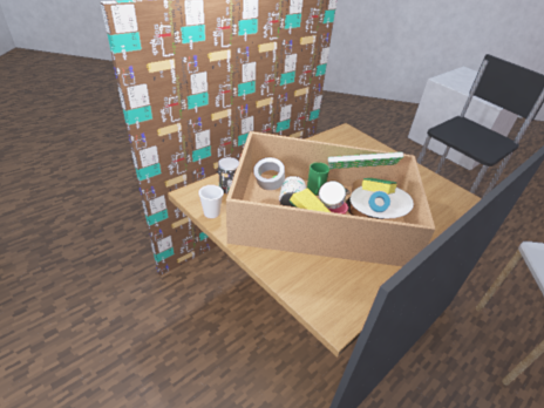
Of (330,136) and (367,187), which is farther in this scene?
(330,136)

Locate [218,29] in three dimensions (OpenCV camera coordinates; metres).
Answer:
(-0.179, -0.599, 1.384)

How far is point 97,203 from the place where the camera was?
2213 mm

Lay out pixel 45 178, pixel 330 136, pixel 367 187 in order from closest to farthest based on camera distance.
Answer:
pixel 367 187 → pixel 330 136 → pixel 45 178

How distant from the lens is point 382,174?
1405mm

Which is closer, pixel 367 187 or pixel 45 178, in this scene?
pixel 367 187

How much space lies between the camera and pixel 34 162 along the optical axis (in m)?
2.465

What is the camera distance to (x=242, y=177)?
4.133ft

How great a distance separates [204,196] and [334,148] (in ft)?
1.605

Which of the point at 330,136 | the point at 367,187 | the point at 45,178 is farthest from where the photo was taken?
the point at 45,178

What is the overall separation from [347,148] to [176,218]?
821 millimetres

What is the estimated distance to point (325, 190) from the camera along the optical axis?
1.208 metres

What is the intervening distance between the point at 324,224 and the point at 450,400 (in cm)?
99.2

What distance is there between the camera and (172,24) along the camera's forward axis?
4.165 ft

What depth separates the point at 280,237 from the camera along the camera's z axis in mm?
1137

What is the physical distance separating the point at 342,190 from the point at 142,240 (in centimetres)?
122.8

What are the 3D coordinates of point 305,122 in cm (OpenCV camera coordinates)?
(17.6, -41.6, 197.2)

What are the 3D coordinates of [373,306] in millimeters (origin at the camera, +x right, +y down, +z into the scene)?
(204, 206, 731)

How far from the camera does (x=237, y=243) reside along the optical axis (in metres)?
1.175

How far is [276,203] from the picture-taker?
4.417ft

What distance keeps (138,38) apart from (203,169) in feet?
1.894

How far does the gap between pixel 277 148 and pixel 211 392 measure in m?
0.950
